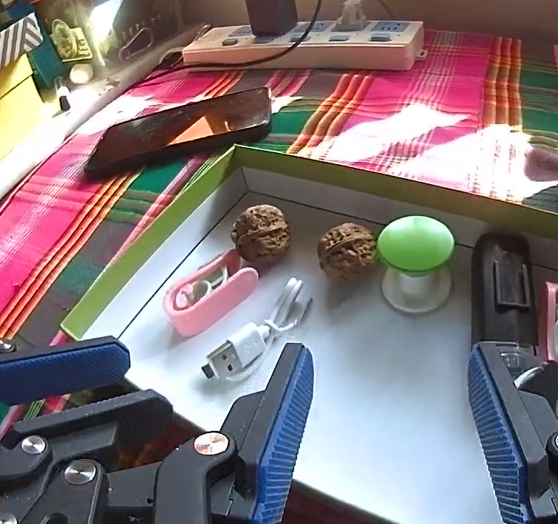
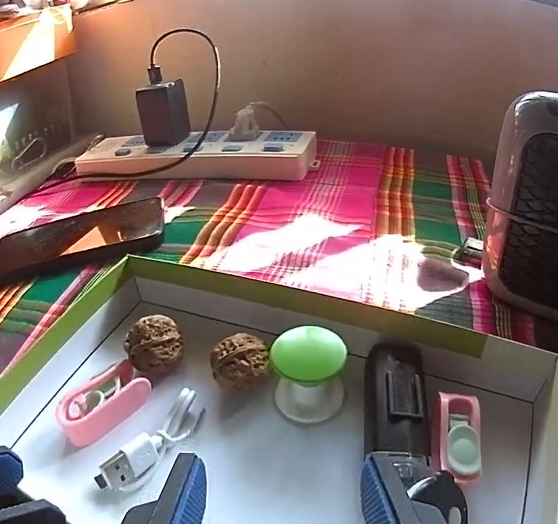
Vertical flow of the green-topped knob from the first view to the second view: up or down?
down
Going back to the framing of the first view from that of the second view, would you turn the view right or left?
left
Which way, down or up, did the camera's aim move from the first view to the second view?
up
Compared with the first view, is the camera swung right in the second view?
yes
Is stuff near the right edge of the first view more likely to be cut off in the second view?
no
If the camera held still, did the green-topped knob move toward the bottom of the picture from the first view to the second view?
yes
